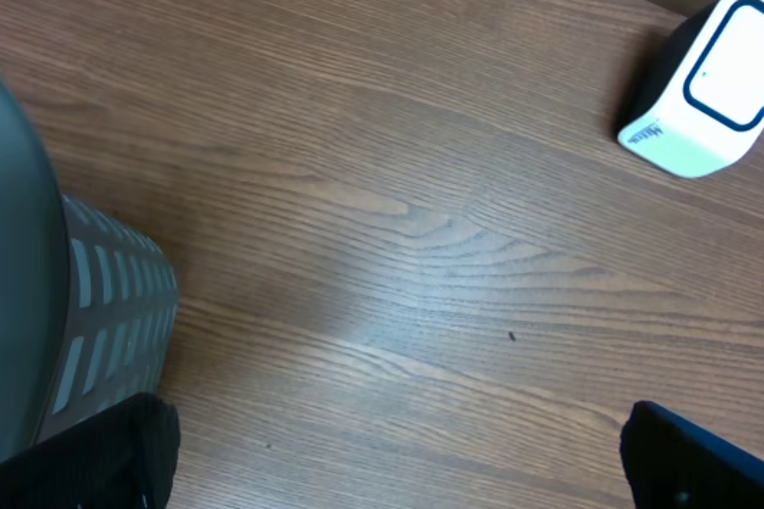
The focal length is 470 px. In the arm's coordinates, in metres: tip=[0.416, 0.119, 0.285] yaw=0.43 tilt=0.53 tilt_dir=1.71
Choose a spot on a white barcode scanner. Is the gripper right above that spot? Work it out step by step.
White barcode scanner: at (735, 53)
Where the gripper would land: (333, 315)
Offset right in the image ≈ 0.299 m
Offset up in the image ≈ 0.208 m
Image right, in the arm's axes = (cos(yaw), sin(yaw)) = (cos(0.43), sin(0.43)) = (0.909, 0.417)
Image up, in the arm's axes = (-sin(yaw), cos(yaw)) = (-0.417, 0.909)
Move = offset right × image right + offset up × image up = 0.299 × (0.909, 0.417) + 0.208 × (-0.417, 0.909) = (0.185, 0.314) m
Target = tip + move = (0.416, 0.119) + (0.185, 0.314) = (0.601, 0.433) m
Length of the move = √(0.185² + 0.314²) = 0.364 m
Lined up (within 0.02 m)? 0.364 ≥ 0.02, so no
